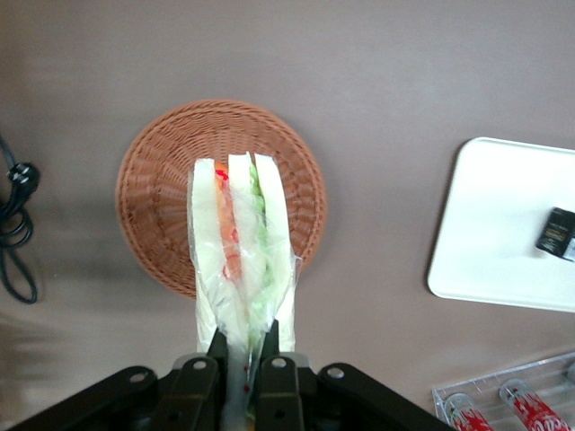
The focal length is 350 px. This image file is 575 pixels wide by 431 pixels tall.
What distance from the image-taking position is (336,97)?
50.6cm

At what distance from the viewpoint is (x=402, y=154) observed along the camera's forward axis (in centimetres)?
53.0

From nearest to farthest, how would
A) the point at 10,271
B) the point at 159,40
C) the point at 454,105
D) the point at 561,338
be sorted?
the point at 159,40 → the point at 454,105 → the point at 10,271 → the point at 561,338

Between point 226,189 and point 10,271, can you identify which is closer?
point 226,189

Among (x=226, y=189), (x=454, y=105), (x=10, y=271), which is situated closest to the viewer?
(x=226, y=189)

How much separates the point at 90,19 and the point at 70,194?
250 millimetres

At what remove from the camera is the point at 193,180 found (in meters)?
0.198

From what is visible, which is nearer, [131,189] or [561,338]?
[131,189]

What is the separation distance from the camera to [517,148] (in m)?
0.530

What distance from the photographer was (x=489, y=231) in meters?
0.564

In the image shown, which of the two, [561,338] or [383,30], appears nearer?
[383,30]

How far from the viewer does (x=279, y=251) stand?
0.568ft

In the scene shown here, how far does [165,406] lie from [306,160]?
16.12 inches

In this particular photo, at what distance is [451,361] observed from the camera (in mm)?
626

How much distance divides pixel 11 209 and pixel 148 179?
0.219 meters

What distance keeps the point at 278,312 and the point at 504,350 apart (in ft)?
2.098

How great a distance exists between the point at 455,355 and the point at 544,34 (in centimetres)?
52.6

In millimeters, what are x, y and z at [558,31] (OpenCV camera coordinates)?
(379, -266, 491)

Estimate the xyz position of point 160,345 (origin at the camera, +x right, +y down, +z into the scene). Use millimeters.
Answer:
(-225, 217, 602)

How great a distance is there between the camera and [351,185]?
540 mm

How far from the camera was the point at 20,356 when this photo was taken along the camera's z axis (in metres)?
0.600

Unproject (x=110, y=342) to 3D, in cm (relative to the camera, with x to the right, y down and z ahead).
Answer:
(-30.9, 21.2, 59.8)
